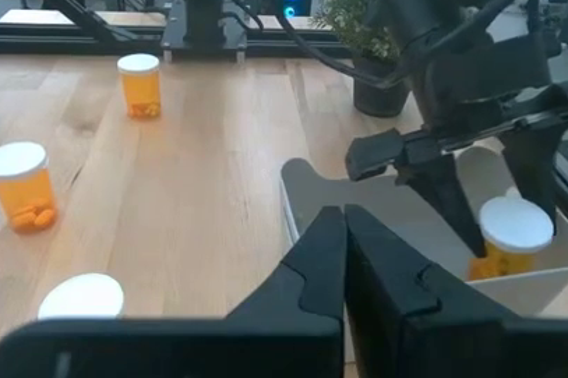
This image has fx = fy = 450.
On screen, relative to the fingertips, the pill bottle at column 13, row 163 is higher.
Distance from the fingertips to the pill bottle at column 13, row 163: 33 centimeters.
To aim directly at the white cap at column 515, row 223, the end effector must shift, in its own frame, down.
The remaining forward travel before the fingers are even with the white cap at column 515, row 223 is 17 centimeters.
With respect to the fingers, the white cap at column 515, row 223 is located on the right.
